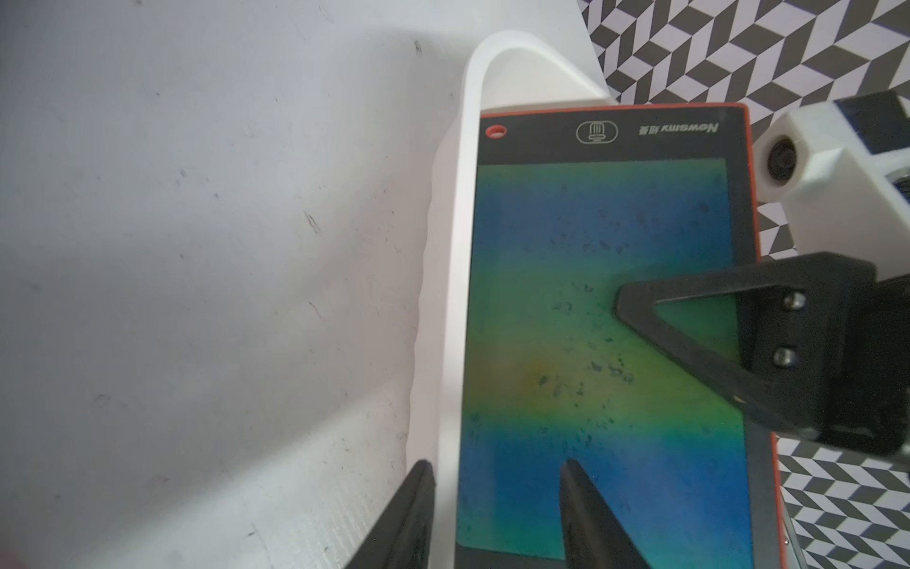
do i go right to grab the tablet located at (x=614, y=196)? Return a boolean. true
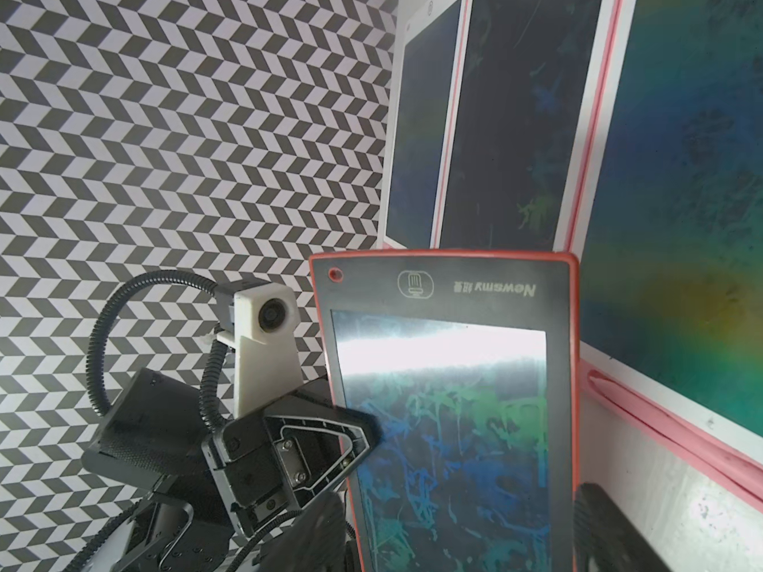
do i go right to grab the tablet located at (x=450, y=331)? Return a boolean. true
